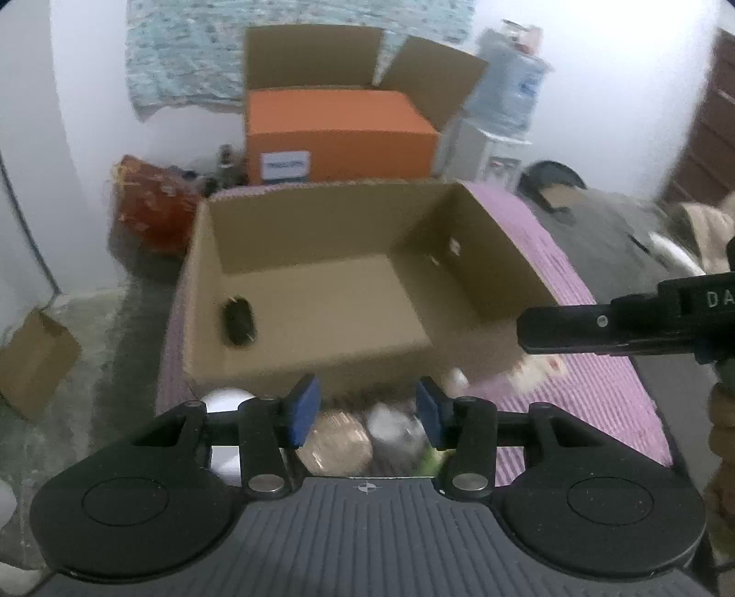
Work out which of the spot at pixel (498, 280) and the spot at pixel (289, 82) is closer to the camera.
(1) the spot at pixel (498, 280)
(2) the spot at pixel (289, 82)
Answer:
1
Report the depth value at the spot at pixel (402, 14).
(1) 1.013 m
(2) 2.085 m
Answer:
1
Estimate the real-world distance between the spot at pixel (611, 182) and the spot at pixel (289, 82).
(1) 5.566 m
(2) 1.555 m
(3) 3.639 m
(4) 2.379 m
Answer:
4
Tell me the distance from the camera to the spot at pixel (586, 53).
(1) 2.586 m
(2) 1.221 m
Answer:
2
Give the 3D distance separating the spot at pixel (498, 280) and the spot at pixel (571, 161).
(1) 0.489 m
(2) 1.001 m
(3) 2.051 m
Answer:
3
